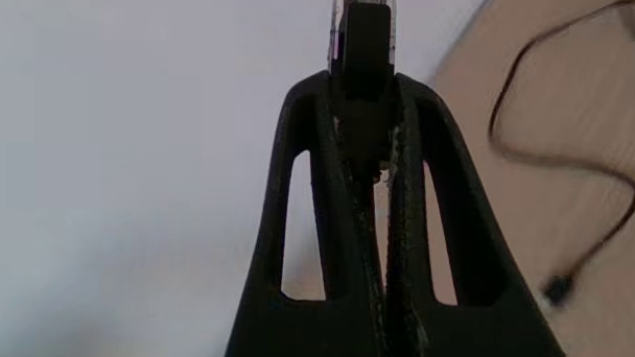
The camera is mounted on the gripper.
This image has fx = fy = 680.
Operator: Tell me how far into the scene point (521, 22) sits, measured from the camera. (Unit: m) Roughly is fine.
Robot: 0.55
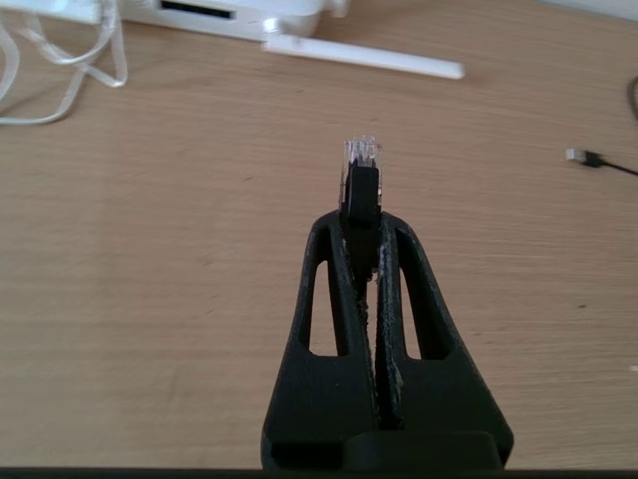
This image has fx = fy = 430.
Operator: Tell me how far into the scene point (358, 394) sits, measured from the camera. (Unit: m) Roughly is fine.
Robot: 0.08
